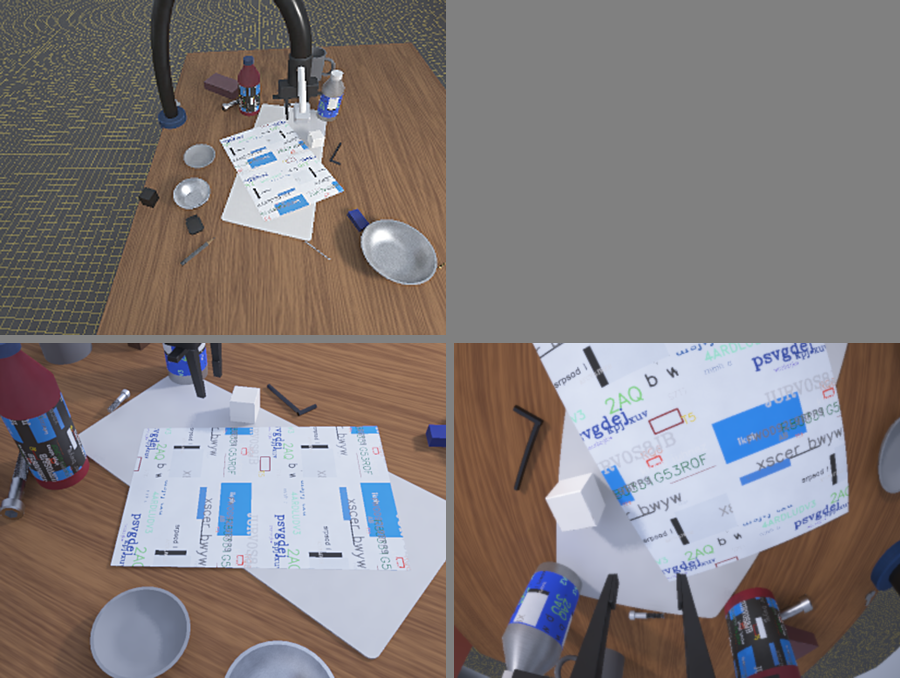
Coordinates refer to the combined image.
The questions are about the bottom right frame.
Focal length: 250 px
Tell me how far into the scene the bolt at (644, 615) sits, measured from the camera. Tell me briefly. Estimated at 274 millimetres.
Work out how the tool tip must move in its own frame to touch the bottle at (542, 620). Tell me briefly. About 99 millimetres to the left, 82 millimetres down and 9 millimetres forward.
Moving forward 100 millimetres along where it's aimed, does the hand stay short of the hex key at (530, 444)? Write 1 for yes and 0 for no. 0
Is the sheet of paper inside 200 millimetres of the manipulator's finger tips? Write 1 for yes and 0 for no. 1
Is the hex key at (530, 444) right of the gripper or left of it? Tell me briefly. Should be left.
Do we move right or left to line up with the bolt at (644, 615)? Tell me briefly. Left, no doubt.
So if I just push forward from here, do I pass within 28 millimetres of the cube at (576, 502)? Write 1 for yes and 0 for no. 0
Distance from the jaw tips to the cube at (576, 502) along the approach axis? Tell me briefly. It's 53 millimetres.
